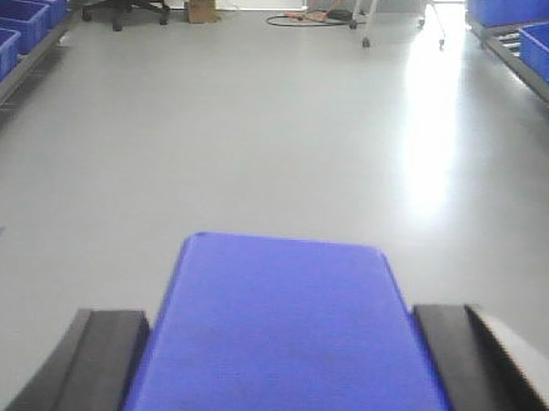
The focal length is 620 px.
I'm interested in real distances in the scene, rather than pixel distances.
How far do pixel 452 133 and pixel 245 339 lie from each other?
2740 millimetres

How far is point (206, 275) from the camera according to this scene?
112mm

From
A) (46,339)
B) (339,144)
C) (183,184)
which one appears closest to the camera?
(46,339)

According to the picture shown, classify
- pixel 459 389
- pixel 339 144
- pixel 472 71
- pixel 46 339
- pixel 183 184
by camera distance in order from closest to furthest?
pixel 459 389 → pixel 46 339 → pixel 183 184 → pixel 339 144 → pixel 472 71

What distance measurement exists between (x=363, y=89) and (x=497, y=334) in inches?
124.48

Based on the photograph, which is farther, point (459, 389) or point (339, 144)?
point (339, 144)

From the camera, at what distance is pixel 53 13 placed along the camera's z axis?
3.238m

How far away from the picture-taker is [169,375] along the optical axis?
8.9cm

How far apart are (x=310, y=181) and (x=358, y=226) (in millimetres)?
349

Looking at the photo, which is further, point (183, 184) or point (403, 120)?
point (403, 120)

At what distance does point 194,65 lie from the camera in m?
3.474

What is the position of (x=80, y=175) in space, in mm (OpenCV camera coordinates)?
(-743, -116, 2357)

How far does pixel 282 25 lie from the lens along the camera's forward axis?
420.6cm

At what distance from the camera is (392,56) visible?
362.4 centimetres

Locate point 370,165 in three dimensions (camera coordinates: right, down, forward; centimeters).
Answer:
(38.4, -16.1, 244.5)

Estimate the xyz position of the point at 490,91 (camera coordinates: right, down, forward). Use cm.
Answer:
(110.1, -58.2, 310.9)

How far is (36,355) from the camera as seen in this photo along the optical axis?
5.116 ft

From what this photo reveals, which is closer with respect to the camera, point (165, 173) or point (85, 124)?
point (165, 173)

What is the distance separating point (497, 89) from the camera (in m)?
3.142

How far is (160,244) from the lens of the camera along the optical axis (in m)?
1.978

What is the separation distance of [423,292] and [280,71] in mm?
1947

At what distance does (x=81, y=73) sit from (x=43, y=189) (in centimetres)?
131.3

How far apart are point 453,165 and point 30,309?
1.624m
